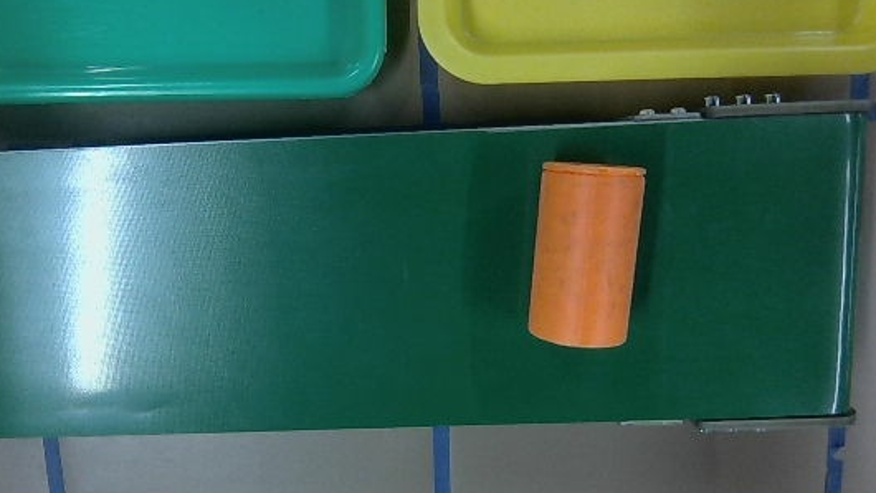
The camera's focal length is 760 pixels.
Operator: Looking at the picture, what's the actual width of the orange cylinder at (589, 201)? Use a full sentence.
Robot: The real-world width of the orange cylinder at (589, 201) is close to 4.5 centimeters.
